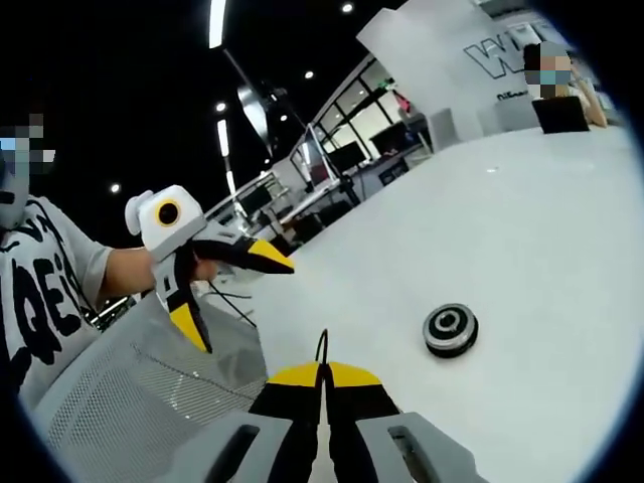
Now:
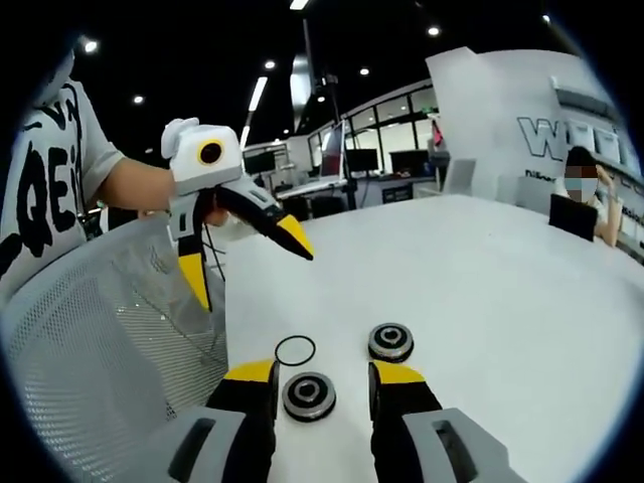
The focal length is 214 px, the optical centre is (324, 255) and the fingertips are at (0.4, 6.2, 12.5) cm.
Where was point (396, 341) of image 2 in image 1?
[456, 326]
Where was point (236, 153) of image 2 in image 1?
[194, 204]
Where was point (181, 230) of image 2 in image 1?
[167, 291]
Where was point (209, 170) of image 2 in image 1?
[174, 229]
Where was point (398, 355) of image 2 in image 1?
[464, 342]
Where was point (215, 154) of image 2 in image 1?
[173, 213]
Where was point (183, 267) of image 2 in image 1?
[176, 322]
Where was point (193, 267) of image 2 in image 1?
[184, 318]
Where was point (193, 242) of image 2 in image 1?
[180, 296]
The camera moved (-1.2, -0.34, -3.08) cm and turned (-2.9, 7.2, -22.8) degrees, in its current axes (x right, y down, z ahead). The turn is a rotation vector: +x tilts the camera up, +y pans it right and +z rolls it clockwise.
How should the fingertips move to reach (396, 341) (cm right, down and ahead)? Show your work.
Same point in image 1: (456, 326)
Lens distortion: too large to triangulate
Depth: about 17.3 cm
Right of the camera: about 6.5 cm
Down from the camera: about 7.7 cm
From the fingertips = (right, down, depth) - fingertips = (6.5, 7.7, 17.3) - (0.4, 6.2, 12.5) = (6.1, 1.5, 4.8) cm
Would the fingertips close on that exact spot? no
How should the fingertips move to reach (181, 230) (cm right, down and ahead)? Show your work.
Same point in image 1: (167, 291)
Lens distortion: too large to triangulate
Depth: about 16.1 cm
Right of the camera: about -12.9 cm
Down from the camera: about -2.2 cm
From the fingertips = (right, down, depth) - fingertips = (-12.9, -2.2, 16.1) - (0.4, 6.2, 12.5) = (-13.3, -8.4, 3.6) cm
Would the fingertips close on that exact spot? no
